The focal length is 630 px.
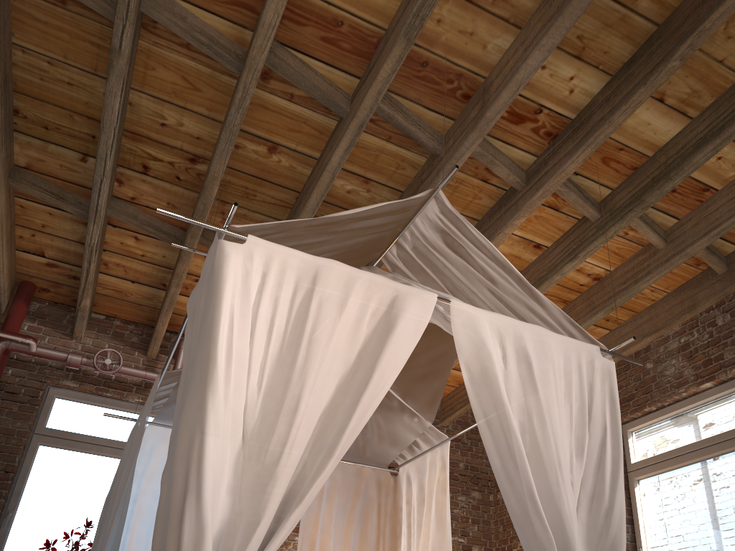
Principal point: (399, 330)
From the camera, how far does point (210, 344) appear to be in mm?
1995

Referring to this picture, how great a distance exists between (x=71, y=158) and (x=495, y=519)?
4875 mm

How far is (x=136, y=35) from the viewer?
10.1ft

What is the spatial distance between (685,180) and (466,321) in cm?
224

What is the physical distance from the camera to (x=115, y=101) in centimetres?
323

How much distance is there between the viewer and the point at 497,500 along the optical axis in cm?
640

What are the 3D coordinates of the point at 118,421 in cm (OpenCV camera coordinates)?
(-232, 76, 524)

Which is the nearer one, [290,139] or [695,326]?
[290,139]

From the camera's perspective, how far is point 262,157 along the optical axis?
388 centimetres

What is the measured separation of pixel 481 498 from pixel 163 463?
349 centimetres

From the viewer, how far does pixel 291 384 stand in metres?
2.09

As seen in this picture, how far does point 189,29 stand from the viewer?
9.99 ft

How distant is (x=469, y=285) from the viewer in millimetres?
3105

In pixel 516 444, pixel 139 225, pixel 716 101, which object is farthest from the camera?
pixel 139 225

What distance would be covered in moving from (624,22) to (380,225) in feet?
5.17

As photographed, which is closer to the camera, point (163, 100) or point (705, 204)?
point (163, 100)

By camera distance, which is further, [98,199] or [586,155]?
[98,199]

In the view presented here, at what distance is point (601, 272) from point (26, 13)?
391cm

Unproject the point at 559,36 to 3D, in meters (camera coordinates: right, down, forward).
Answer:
(0.72, -1.33, 2.87)

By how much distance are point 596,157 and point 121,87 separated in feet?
8.73

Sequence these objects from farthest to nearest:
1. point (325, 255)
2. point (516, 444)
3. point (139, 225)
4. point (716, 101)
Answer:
point (139, 225) → point (716, 101) → point (325, 255) → point (516, 444)

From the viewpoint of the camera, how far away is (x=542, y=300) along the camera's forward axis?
2911mm

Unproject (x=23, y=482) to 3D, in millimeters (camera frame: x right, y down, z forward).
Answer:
(-2805, 1139, 4736)
